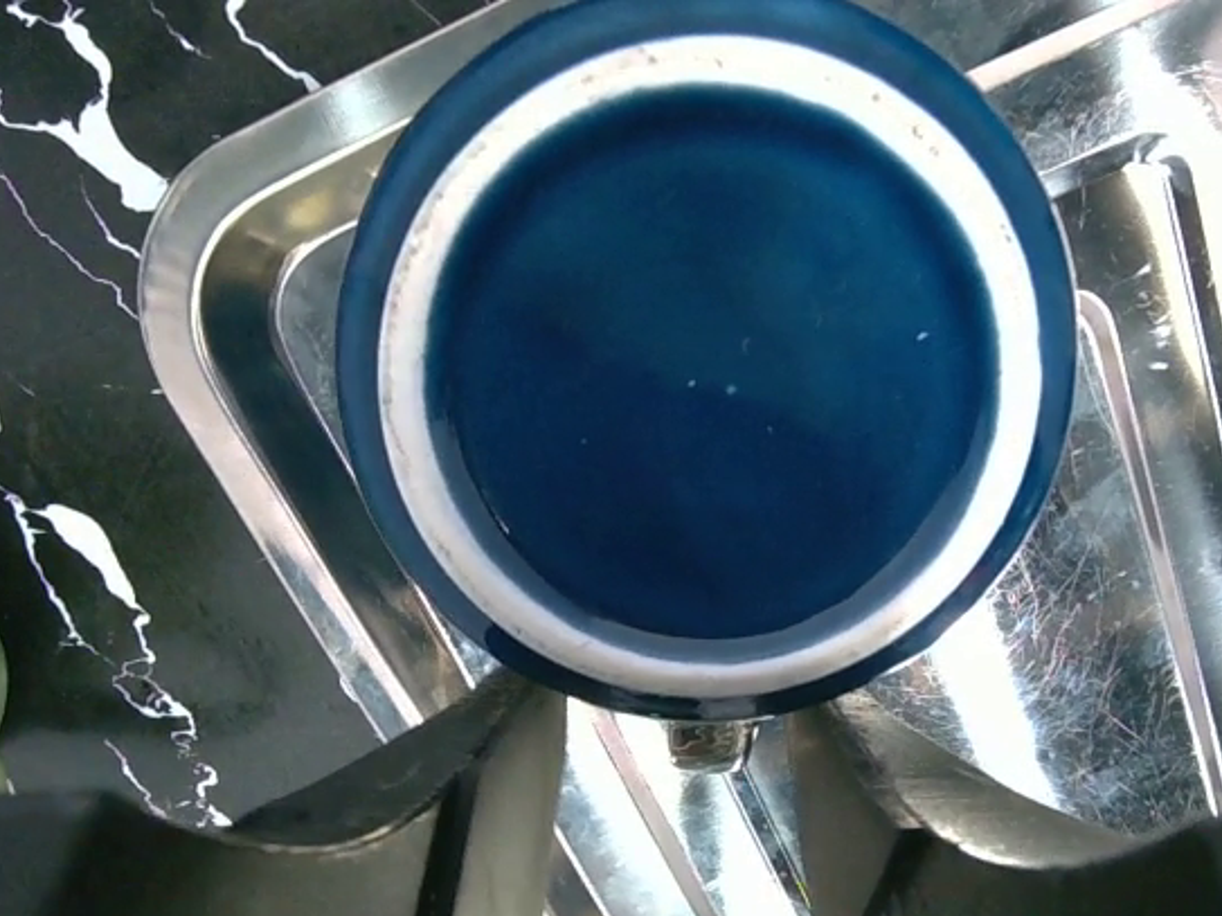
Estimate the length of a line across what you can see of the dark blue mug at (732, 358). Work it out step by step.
Actual size ≈ 7.8 cm
Endpoints: (338, 358), (1074, 358)
Size in the image = 1074 − 338 = 736 px
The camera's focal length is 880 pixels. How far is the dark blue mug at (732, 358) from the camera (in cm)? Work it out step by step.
Depth = focal length × actual size ÷ size in the image = 880 × 7.8 ÷ 736 = 9.3 cm
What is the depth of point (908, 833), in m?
0.070
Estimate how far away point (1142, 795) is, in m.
0.214
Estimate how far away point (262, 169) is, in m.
0.152
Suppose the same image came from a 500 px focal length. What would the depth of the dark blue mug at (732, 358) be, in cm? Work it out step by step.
Depth = focal length × actual size ÷ size in the image = 500 × 7.8 ÷ 736 = 5.3 cm
